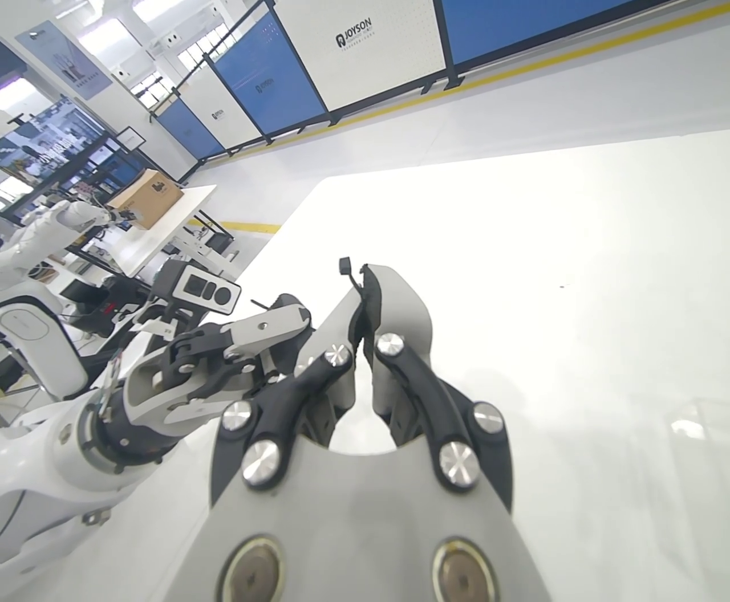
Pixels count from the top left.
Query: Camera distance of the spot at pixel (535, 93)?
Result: About 5 feet.
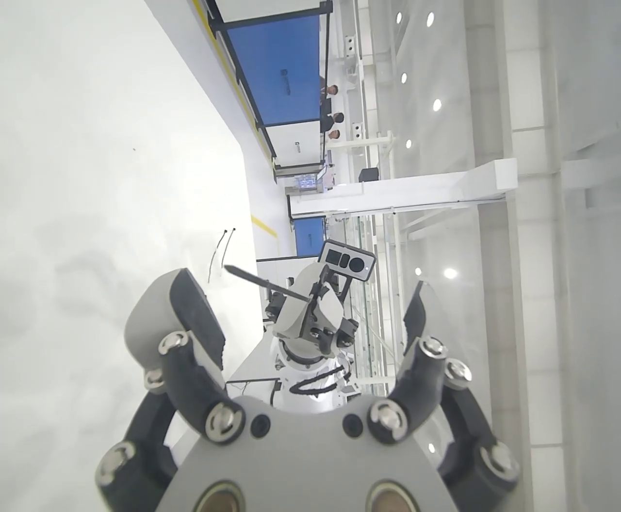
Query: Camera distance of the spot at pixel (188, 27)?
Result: About 4 feet.
